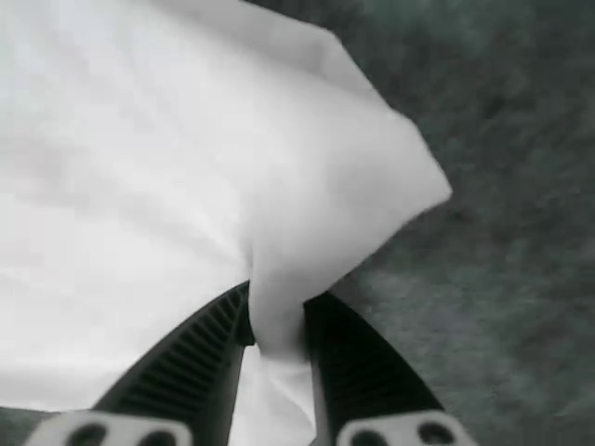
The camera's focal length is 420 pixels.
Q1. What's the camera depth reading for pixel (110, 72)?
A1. 10.7 centimetres

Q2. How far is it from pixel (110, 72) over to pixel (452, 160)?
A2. 9.4 centimetres

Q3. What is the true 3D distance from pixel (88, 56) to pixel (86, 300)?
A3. 7.6 centimetres

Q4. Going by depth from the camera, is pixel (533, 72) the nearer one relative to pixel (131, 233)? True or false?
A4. True

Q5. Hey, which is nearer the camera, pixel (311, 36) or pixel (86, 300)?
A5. Pixel (311, 36)

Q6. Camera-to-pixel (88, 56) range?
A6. 10.5 centimetres

